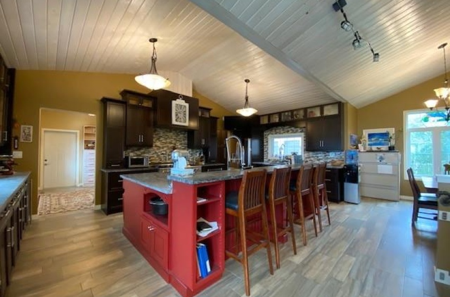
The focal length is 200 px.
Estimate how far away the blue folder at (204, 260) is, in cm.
190.5
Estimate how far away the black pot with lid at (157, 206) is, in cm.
222.5
